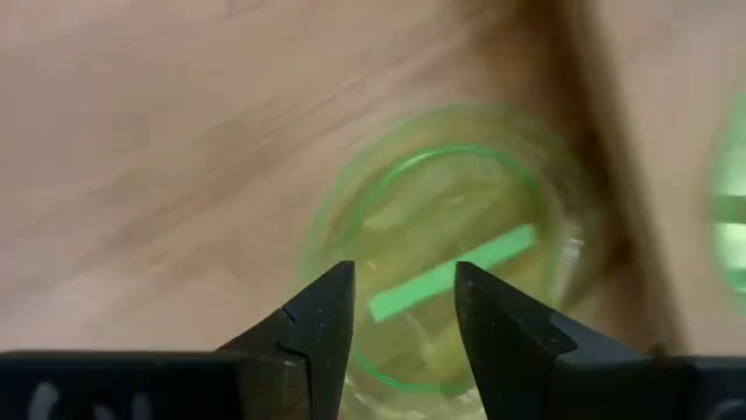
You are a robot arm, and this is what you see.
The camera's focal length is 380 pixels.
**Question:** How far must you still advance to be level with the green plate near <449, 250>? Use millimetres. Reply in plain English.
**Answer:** Ignoring sideways offset, the green plate near <449, 250> is ahead of the fingertips along the gripper's pointing direction by 74 mm.

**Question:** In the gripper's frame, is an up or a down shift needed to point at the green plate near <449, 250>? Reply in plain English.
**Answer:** In the end effector's frame, pointing straight at the green plate near <449, 250> requires the gripper to move down.

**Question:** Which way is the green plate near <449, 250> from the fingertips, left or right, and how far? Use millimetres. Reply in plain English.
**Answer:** The lateral shift required before the jaws line up with the green plate near <449, 250> is 26 mm to the right.

